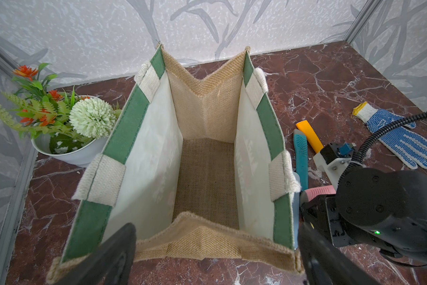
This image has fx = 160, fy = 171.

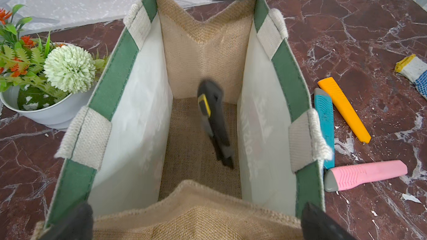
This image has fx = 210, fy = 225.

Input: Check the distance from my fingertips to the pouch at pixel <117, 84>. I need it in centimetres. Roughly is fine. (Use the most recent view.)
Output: about 14 cm
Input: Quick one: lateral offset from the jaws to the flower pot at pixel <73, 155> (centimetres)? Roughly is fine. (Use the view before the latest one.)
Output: left: 25 cm
